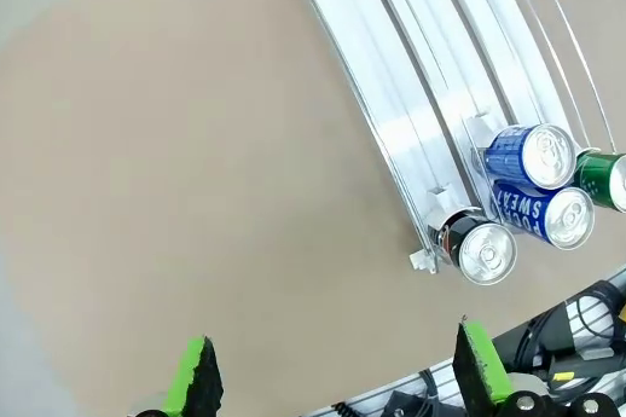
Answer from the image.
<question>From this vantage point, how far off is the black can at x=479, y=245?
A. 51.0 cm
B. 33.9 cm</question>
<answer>B</answer>
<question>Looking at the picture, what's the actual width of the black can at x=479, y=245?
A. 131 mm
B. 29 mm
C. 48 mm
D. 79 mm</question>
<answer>C</answer>
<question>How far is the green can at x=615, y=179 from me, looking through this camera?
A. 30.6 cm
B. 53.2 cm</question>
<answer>A</answer>
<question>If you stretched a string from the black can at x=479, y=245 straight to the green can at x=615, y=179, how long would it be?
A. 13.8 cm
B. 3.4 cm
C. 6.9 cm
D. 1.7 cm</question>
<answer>A</answer>
